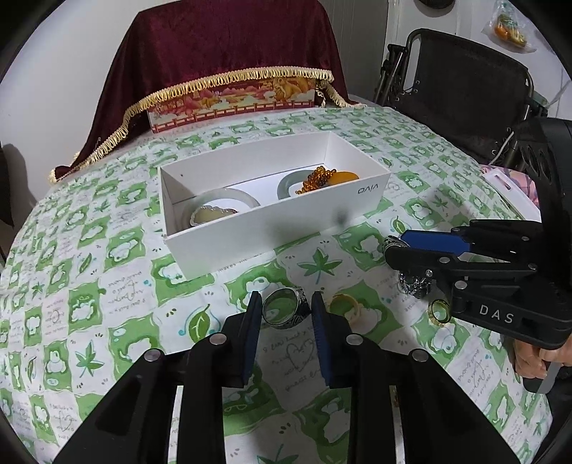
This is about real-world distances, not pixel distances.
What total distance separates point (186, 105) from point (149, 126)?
13.3cm

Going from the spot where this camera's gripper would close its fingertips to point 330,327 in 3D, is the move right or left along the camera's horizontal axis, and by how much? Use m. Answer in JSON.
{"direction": "right", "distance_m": 0.018}

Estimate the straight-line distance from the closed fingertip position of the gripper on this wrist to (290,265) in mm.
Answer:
33

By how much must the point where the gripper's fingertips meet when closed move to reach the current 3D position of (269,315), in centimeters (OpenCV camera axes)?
(-1.1, 1.1, 0.1)

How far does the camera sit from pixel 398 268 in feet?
0.477

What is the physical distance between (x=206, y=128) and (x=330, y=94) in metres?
0.353

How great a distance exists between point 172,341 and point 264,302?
0.211 feet

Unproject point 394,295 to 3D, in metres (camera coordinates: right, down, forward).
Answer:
(0.077, 0.038, 0.142)

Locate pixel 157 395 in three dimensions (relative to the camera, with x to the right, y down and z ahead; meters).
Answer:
(-0.040, 0.047, 0.046)

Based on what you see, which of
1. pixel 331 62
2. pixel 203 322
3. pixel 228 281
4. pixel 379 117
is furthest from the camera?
pixel 379 117

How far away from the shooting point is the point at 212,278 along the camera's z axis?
147 mm

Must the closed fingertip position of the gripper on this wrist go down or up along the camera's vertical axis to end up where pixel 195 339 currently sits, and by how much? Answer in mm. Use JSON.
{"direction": "down", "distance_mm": 24}

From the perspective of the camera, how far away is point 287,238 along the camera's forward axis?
16.7cm

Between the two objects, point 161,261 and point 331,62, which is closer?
point 161,261

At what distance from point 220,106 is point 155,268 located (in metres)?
0.417

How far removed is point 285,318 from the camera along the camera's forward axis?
130 millimetres

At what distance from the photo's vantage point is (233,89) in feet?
1.267

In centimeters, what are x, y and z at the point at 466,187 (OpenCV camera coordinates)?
(29.5, -9.0, 26.2)

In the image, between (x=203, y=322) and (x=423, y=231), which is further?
(x=423, y=231)

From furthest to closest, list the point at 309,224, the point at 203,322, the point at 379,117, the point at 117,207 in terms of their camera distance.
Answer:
the point at 379,117 → the point at 117,207 → the point at 309,224 → the point at 203,322

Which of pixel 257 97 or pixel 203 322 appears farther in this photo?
pixel 257 97

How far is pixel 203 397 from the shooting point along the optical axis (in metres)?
0.046

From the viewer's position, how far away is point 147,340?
0.109 metres

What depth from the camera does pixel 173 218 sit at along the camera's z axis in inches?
6.42

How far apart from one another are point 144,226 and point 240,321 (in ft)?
0.489

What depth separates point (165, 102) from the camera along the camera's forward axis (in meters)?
0.346

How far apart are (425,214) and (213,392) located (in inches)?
9.59
